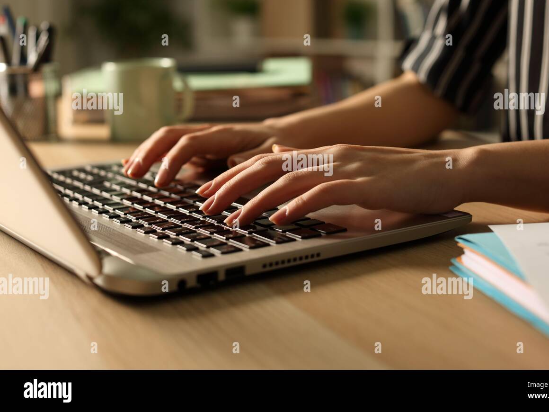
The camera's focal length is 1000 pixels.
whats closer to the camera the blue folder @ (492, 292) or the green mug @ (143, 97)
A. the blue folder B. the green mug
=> A.
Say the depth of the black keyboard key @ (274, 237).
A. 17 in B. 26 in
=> B.
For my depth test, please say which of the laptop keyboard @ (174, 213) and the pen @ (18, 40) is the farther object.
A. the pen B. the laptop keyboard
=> A.
